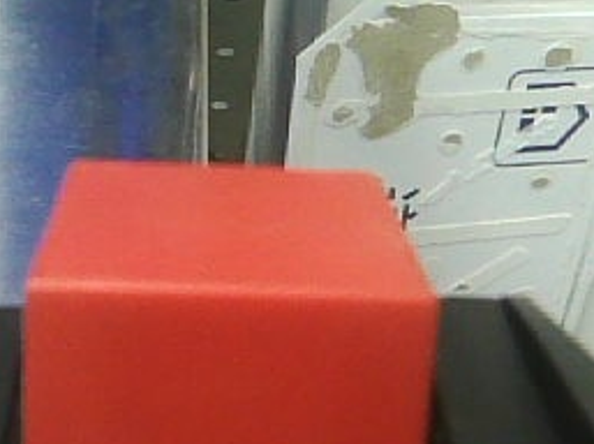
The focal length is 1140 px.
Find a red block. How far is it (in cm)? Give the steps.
Pixel: (232, 317)
Edges: (23, 400), (429, 416)
Size in the image = √((429 - 23)² + (416 - 400)²) = 406 px
Real size ≈ 3.3 cm
Depth = focal length × real size / size in the image = 1140 × 3.3 / 406 = 9.3 cm
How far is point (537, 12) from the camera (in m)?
0.90
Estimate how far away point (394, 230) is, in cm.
10.7
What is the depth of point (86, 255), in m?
0.10
